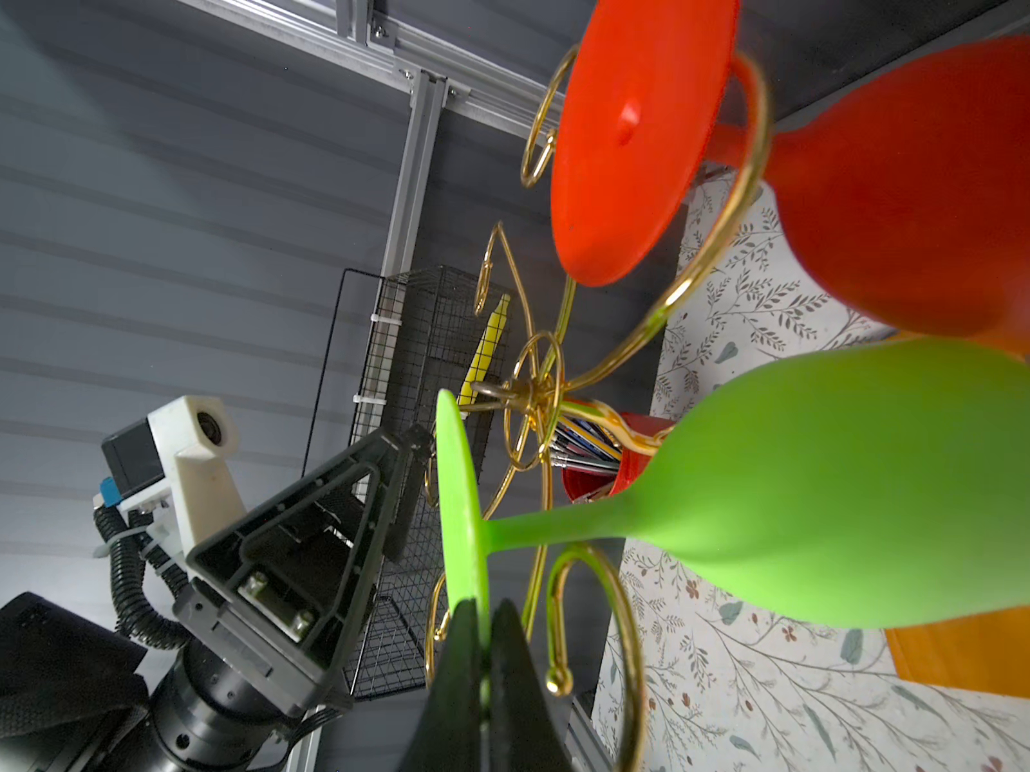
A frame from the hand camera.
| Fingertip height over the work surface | 36 cm |
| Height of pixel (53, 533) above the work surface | 65 cm |
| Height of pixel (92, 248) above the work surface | 66 cm |
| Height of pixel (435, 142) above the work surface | 35 cm |
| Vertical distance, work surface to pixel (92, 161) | 67 cm |
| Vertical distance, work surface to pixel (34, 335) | 69 cm |
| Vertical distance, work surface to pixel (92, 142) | 68 cm |
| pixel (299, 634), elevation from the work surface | 40 cm |
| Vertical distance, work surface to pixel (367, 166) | 42 cm |
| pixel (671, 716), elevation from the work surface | 0 cm |
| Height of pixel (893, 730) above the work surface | 0 cm |
